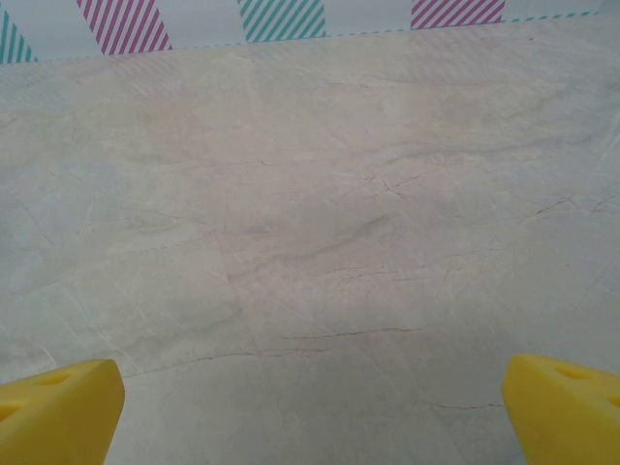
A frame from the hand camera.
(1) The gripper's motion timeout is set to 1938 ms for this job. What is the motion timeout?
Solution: The motion timeout is 1938 ms.
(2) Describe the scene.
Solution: A pale, marbled surface with thin reddish and grey veins fills most of the view, with nothing resting on it. A white strip with teal and magenta striped shapes runs along the top. Two yellow gripper fingers show at the lower corners.
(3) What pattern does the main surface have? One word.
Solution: Marble
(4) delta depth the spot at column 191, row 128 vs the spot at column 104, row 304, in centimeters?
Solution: Approximately 10.1 cm
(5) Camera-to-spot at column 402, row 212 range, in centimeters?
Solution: Approximately 22.0 cm
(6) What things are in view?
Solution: Two yellow gripper fingers, a marbled surface, a patterned strip
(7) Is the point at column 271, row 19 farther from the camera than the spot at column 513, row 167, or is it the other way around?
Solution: The point at column 271, row 19
